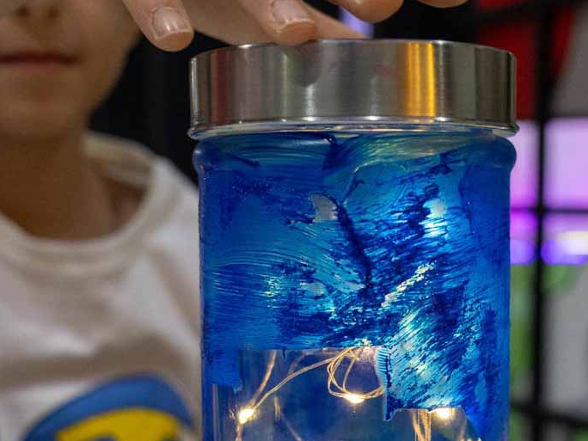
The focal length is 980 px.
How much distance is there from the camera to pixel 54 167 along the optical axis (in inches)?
43.2

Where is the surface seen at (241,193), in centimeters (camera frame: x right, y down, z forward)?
(-2, -1, 42)

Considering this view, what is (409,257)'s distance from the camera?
0.41 meters

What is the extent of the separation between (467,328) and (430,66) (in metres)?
0.11

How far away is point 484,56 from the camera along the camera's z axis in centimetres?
42

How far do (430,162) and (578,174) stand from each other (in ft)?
5.27

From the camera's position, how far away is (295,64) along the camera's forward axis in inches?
15.7

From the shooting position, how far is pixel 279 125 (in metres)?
0.40

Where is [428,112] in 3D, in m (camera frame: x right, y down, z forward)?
(0.05, -0.04, 0.40)

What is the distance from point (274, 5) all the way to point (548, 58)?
1.70m

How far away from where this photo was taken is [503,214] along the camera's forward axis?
17.7 inches

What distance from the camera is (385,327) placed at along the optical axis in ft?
1.31

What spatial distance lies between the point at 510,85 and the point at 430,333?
4.6 inches

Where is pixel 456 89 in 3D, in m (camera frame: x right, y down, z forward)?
(0.06, -0.05, 0.41)

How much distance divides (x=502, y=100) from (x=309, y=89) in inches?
3.6

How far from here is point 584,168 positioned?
1.92m

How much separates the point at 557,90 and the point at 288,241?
1695 mm

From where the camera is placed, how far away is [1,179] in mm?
1071
